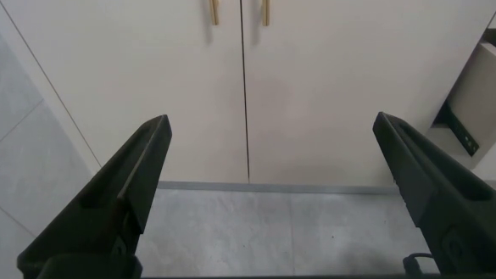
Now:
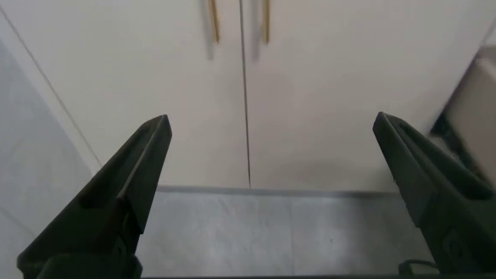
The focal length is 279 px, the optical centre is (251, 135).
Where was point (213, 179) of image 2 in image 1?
[211, 174]
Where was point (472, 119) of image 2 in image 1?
[477, 107]
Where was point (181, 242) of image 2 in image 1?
[178, 240]
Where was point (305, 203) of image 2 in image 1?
[305, 199]
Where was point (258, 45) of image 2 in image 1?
[257, 29]
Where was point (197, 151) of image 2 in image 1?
[195, 144]
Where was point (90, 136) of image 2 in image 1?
[85, 129]
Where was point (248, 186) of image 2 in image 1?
[248, 182]
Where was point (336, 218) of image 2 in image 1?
[337, 214]
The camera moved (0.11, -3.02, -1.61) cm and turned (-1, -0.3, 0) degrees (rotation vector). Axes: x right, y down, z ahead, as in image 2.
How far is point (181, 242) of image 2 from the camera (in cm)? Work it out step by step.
Match in image 1: (178, 240)
Lens distortion: small
With the camera's turn undone = (178, 240) rotated by (1, 0.3, 0) degrees = (180, 234)
Disparity in y = 234 - 242 = -8 px, too small to triangulate
Depth by eye: about 77.8 cm
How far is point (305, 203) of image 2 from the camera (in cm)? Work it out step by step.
Match in image 1: (305, 199)
Lens distortion: small
With the camera's turn undone = (305, 199) rotated by (1, 0.3, 0) degrees = (306, 194)
Disparity in y = 194 - 203 = -9 px, too small to triangulate
Depth by eye: about 86.1 cm
